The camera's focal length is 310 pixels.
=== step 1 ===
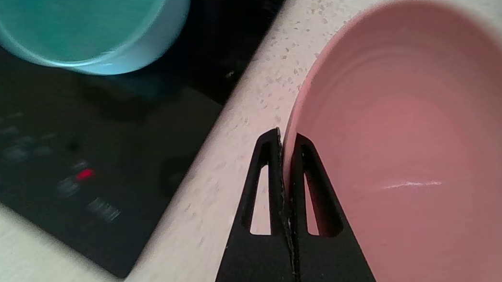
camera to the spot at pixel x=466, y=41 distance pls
19.0 cm
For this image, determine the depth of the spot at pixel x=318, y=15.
20.5 cm
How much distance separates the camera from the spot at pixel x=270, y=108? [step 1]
20.9 cm
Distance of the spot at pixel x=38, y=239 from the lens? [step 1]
23.1 cm
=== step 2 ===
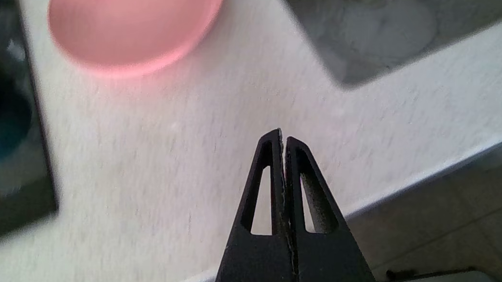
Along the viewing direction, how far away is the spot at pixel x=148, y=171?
29.2 cm
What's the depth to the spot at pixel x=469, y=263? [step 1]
19.7 cm
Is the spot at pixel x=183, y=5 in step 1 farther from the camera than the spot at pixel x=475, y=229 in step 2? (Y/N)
N
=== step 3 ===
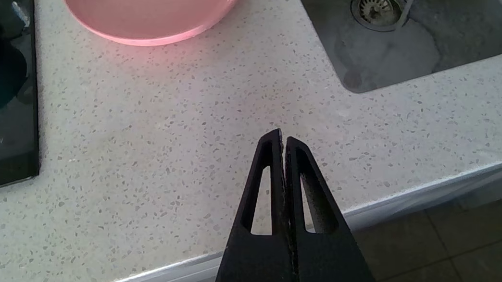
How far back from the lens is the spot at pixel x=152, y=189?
26.5 cm
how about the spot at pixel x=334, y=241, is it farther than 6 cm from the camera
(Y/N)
Y
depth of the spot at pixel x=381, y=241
115.3 cm
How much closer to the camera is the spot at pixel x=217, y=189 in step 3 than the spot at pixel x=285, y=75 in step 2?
4.9 cm
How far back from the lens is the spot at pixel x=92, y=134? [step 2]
31.2 cm
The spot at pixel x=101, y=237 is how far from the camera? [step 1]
22.1 cm
